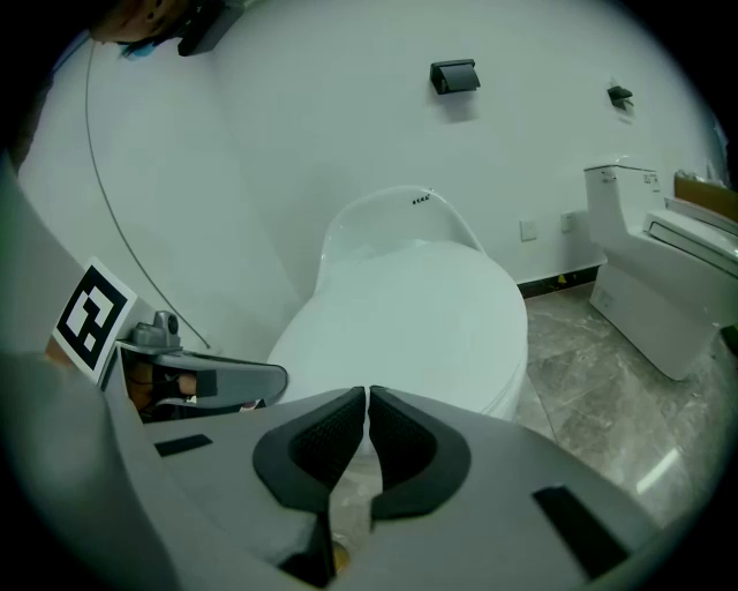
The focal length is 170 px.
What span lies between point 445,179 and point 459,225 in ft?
1.247

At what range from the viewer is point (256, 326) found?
0.755 m

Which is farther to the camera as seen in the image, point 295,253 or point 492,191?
point 295,253

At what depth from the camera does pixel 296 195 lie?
0.747 metres

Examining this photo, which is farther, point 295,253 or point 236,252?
point 295,253

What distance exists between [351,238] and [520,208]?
72.5 centimetres

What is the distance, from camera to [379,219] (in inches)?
18.21

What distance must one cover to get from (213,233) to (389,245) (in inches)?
30.32

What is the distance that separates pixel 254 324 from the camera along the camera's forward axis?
0.746 meters

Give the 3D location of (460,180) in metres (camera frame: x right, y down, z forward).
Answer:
(0.365, -0.468, 0.574)

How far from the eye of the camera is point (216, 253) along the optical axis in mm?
607

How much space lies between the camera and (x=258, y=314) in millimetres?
778

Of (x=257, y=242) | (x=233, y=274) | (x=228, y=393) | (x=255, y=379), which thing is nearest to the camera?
(x=228, y=393)

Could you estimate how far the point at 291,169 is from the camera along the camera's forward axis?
688 mm

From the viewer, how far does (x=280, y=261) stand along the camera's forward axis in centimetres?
94.2

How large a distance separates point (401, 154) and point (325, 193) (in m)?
0.372

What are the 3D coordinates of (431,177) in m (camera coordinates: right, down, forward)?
(0.250, -0.483, 0.596)
